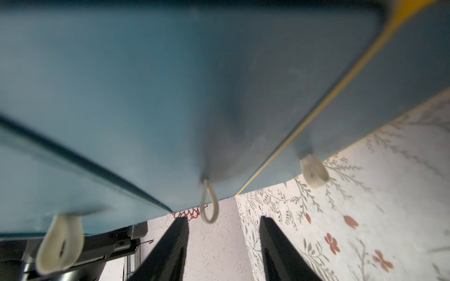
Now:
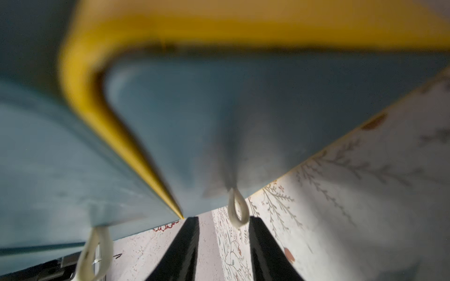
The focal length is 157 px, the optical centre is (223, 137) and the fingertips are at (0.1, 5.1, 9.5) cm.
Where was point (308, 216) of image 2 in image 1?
[380, 179]
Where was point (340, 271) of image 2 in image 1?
[420, 222]
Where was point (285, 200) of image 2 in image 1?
[348, 170]
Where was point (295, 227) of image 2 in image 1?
[361, 193]
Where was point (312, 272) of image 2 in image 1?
[382, 231]
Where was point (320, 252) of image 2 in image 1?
[395, 209]
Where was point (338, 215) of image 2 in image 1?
[421, 170]
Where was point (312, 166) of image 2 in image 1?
[388, 131]
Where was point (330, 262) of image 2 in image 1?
[408, 216]
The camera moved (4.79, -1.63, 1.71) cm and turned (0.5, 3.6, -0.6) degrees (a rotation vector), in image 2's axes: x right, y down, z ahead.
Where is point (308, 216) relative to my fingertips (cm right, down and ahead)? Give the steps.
In image 1: (380, 179)
Lens distortion: small
With the camera's turn undone = (380, 179) rotated by (-0.5, -3.6, 0.6) degrees = (361, 180)
Disparity in x = 361 - 308 = 53 px
Pixels from centre = 361 - 223 = 138 px
Depth = (focal length * move right - pixels from centre * move ahead) / disparity = (157 * 4.79 - 138 * 1.71) / 53 = (752.03 - 235.98) / 53 = 516.05 / 53 = 9.7 cm
Right of the camera ≈ 5.3 cm
Down from the camera ≈ 4.6 cm
From the fingertips = (right, down, depth) - fingertips = (5.3, 4.6, 9.7) - (0.1, 5.1, 9.5) = (5.2, -0.5, 0.2) cm
Is that point where the fingertips would close? no
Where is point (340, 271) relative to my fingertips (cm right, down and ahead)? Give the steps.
In image 1: (420, 222)
Lens distortion: small
With the camera's turn undone = (420, 222) rotated by (-0.5, -3.6, 0.6) degrees = (396, 220)
Disparity in x = 396 - 340 = 56 px
Pixels from centre = 396 - 223 = 173 px
Depth = (focal length * move right - pixels from centre * move ahead) / disparity = (157 * 4.79 - 173 * 1.71) / 56 = (752.03 - 295.83) / 56 = 456.2 / 56 = 8.1 cm
Right of the camera ≈ 6.1 cm
Down from the camera ≈ 6.5 cm
From the fingertips = (right, down, depth) - fingertips = (6.1, 6.5, 8.1) - (0.1, 5.1, 9.5) = (6.0, 1.4, -1.4) cm
Is that point where the fingertips would close? no
